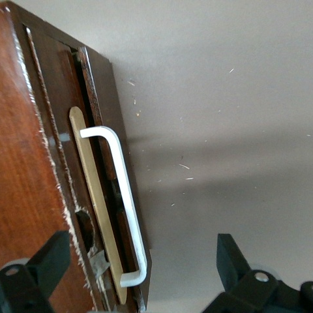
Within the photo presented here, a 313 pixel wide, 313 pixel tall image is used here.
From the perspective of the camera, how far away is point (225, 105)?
362 mm

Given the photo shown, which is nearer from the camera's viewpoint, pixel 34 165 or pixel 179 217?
pixel 34 165

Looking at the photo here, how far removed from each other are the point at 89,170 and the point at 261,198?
0.926 ft

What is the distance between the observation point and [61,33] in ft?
0.715

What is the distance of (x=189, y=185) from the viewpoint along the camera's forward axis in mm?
393

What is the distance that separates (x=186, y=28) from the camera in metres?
0.341

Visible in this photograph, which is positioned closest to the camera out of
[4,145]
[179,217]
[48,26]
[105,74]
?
[4,145]

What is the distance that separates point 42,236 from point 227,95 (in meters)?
0.293

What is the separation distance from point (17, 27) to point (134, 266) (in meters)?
0.243

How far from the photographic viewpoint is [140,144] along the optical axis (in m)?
0.381

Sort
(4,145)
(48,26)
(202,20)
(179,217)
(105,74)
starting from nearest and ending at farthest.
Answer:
(4,145) → (48,26) → (105,74) → (202,20) → (179,217)

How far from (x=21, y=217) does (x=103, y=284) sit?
0.303 feet

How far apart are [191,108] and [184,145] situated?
0.055 meters

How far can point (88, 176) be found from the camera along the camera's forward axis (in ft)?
0.715

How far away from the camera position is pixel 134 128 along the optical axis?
1.232 feet

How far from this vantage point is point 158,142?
379 mm

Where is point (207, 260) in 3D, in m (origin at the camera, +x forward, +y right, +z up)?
(0.423, 0.085, -0.174)

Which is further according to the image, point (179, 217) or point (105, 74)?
point (179, 217)

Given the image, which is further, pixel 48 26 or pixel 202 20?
pixel 202 20

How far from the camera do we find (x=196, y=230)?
41.1cm

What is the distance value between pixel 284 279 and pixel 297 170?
18.8 centimetres

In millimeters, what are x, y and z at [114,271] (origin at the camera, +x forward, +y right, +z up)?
(241, -41, -112)

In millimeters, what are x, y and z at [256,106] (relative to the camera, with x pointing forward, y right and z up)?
(361, 140, 70)
